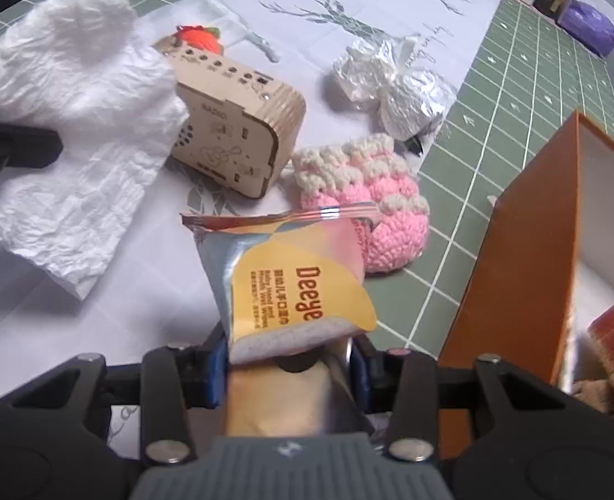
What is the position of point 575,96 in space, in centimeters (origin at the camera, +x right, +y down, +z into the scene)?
(43.9, -24.1, 53.8)

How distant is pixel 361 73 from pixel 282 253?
244mm

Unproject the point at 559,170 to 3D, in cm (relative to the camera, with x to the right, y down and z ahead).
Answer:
(16.5, -5.0, 23.2)

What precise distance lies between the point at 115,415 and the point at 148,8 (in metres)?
0.401

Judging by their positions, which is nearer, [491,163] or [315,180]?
[315,180]

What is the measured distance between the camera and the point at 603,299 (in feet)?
1.068

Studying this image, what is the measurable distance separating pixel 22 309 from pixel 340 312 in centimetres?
19.1

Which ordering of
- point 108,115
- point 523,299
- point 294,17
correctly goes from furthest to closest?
1. point 294,17
2. point 523,299
3. point 108,115

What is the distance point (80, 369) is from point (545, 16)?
3.515 ft

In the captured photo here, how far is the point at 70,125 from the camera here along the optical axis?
5.76 inches

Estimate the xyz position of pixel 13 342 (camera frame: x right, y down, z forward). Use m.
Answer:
(-0.166, 0.055, 0.191)

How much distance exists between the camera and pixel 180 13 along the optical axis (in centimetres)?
35.0

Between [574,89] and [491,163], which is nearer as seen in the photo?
[491,163]

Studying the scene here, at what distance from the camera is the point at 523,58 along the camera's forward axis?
547 millimetres

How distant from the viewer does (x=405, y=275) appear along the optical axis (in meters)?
0.284

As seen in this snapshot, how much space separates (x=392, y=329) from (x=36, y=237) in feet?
0.691

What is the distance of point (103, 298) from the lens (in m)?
0.221

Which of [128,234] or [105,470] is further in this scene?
[128,234]

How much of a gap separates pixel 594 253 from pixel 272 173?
0.307 metres

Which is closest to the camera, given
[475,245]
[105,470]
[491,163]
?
[105,470]

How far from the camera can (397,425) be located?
0.220 ft

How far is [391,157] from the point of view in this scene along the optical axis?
28.9cm

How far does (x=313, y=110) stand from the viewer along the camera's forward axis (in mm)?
343
